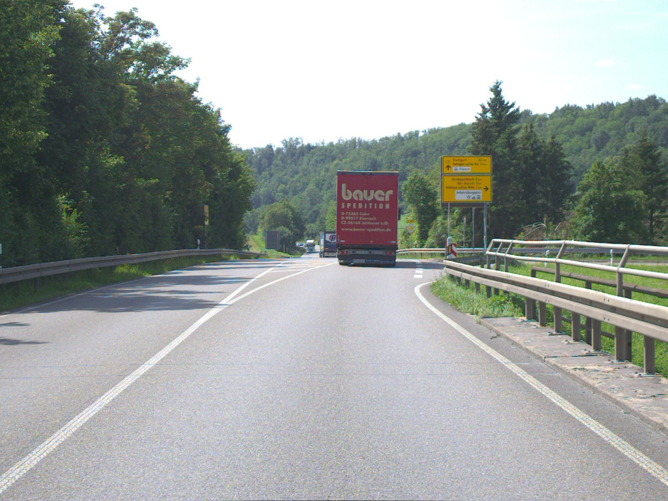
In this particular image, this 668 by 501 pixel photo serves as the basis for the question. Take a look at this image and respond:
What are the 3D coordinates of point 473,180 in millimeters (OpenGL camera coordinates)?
(7683, 3810, -78717)

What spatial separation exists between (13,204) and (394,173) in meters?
23.9

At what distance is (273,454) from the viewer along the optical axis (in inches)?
380

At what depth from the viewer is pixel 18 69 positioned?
3150 cm

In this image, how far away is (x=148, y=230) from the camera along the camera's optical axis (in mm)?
60844

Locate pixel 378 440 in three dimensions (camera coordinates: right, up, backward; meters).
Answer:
(0.32, -1.36, -10.36)

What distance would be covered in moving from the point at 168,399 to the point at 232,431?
2022 mm

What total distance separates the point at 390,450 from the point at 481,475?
1.17 m

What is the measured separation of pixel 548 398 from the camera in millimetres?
13014

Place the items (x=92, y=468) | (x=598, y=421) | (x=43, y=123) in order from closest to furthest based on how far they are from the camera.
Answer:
(x=92, y=468) → (x=598, y=421) → (x=43, y=123)

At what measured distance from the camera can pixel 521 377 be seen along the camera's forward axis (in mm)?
14732

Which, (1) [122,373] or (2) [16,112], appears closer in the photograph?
(1) [122,373]

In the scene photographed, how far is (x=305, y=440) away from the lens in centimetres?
1026

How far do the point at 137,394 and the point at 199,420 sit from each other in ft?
6.14

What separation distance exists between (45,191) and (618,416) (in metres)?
32.1

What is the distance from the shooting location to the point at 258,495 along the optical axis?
8.19 m

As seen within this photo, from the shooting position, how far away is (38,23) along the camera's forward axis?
105 ft

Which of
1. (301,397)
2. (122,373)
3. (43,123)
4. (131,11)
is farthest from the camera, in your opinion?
(131,11)

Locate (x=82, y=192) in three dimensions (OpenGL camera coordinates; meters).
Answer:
(-8.02, 1.84, -45.48)

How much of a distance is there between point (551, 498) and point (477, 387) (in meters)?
5.74

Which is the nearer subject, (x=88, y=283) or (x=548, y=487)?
(x=548, y=487)

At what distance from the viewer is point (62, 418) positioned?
1148cm

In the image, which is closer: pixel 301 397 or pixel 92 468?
pixel 92 468
